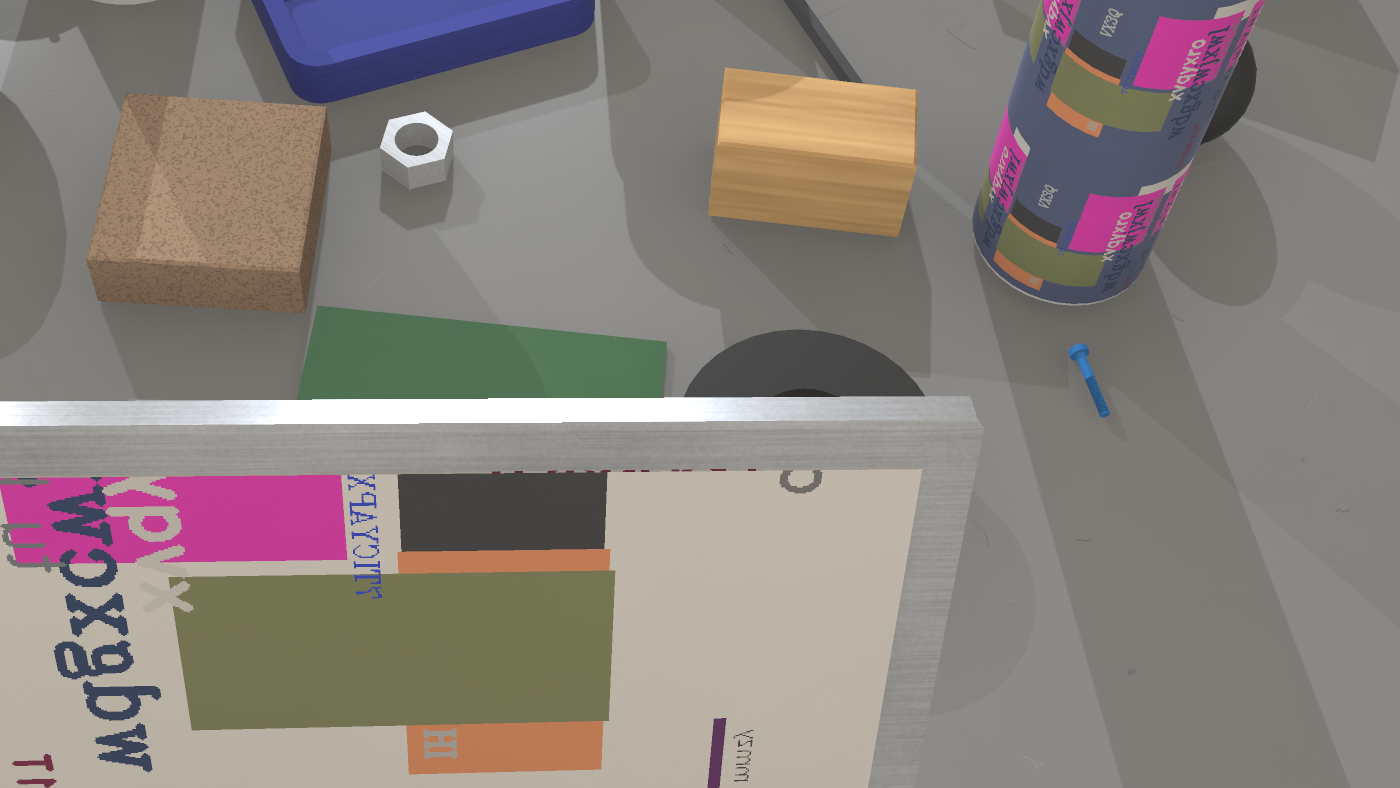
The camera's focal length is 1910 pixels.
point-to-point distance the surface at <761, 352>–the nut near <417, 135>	0.13 m
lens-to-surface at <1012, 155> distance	0.53 m
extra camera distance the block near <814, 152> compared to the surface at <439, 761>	0.20 m
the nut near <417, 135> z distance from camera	0.57 m
